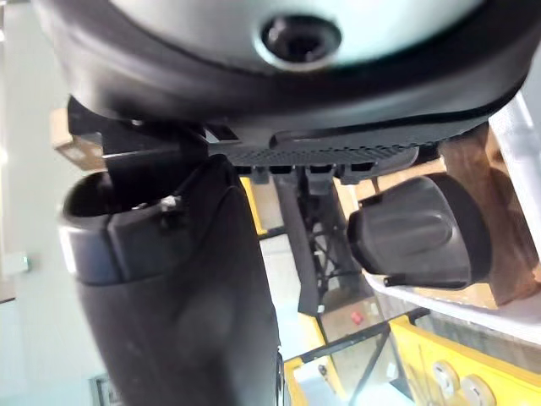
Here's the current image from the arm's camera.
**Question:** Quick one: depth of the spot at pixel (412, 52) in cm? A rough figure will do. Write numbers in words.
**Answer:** Five centimetres.

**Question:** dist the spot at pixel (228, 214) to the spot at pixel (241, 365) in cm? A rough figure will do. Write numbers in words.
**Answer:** Four centimetres.

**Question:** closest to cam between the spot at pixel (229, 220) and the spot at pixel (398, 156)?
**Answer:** The spot at pixel (229, 220).

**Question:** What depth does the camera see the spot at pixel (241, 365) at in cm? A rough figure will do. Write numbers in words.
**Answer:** Seven centimetres.

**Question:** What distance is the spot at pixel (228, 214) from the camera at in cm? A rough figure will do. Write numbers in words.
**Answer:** Seven centimetres.

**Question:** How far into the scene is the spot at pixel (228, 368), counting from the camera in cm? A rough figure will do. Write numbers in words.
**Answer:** Six centimetres.

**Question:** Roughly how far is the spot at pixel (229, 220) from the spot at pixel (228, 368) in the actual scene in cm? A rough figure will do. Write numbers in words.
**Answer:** Four centimetres.

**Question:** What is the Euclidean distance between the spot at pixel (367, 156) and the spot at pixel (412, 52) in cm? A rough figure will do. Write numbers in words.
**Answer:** Four centimetres.

